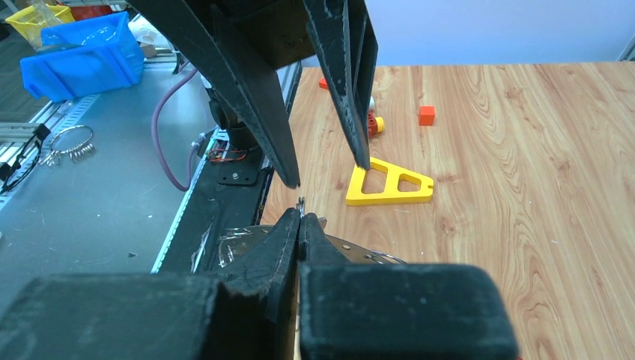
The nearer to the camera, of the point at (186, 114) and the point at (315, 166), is the point at (315, 166).
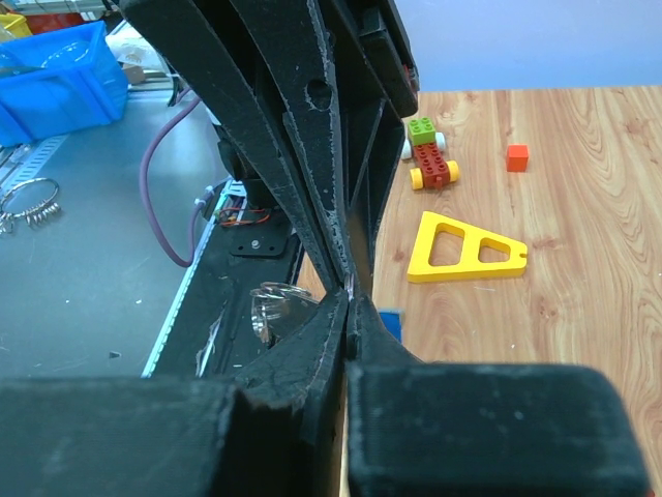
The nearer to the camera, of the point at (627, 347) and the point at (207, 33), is the point at (207, 33).
